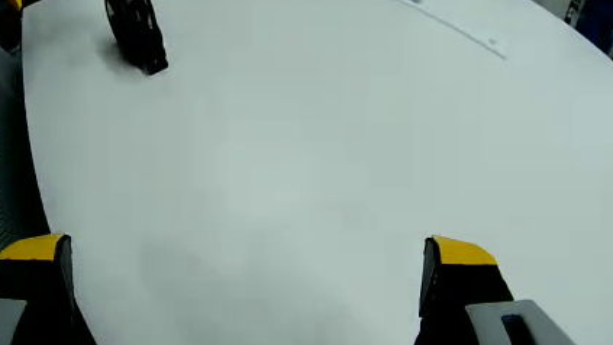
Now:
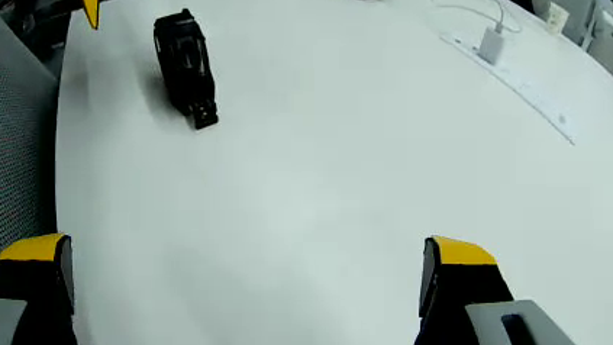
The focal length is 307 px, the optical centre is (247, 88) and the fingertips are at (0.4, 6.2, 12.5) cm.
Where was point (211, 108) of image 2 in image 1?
[161, 56]
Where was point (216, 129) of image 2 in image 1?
[167, 75]
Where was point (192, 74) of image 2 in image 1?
[141, 28]
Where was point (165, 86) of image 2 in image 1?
[118, 45]
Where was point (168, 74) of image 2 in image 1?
[120, 33]
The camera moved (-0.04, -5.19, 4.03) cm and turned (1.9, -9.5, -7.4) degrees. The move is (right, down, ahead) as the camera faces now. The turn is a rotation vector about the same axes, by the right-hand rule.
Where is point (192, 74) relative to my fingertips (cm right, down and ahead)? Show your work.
In image 1: (141, 28)
Lens distortion: too large to triangulate
Depth by eye ≈ 28.8 cm
Right of the camera = (x - centre x) · depth / focal length = (192 - 247) · 28.8 / 307 = -5.2 cm
Down from the camera = (y - centre y) · depth / focal length = (74 - 88) · 28.8 / 307 = -1.3 cm
From the fingertips = (right, down, depth) - fingertips = (-5.2, -1.3, 28.8) - (0.4, 6.2, 12.5) = (-5.6, -7.5, 16.3) cm
Would closing now pinch that exact spot? no
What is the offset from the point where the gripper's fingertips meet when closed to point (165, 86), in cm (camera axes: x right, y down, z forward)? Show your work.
In image 1: (118, 45)
Lens distortion: too large to triangulate
Depth by eye ≈ 31.6 cm
Right of the camera ≈ -8.6 cm
Down from the camera ≈ -0.2 cm
From the fingertips = (right, down, depth) - fingertips = (-8.6, -0.2, 31.6) - (0.4, 6.2, 12.5) = (-9.0, -6.4, 19.1) cm
Would closing now pinch that exact spot? no
